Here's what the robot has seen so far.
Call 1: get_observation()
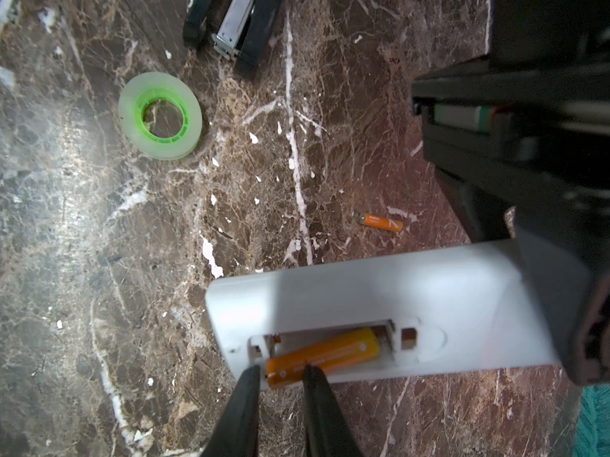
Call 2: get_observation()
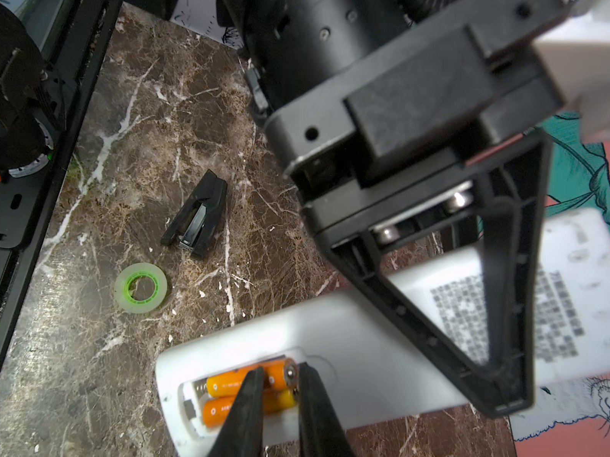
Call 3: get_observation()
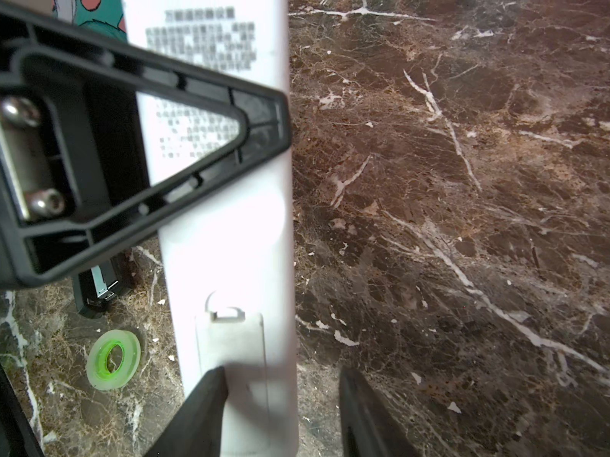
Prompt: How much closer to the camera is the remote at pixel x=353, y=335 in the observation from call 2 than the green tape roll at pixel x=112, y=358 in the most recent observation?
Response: 6.5 inches

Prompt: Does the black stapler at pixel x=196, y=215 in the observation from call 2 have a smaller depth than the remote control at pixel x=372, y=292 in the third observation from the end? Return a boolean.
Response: false

